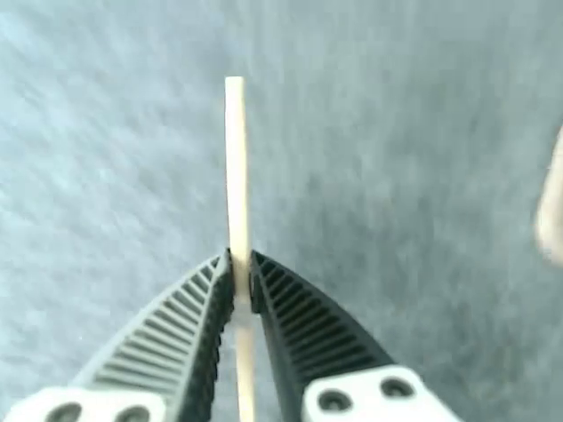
estimated 3D distance, the spot at [183, 234] to the spot at [422, 402]: 12.6 centimetres
distance camera to the spot at [516, 32]: 17.7 centimetres
the spot at [560, 386] depth from viewpoint: 17.4 centimetres
the spot at [94, 208] z distance from camera: 17.6 centimetres
sensor-to-spot at [422, 402] distance: 7.3 centimetres
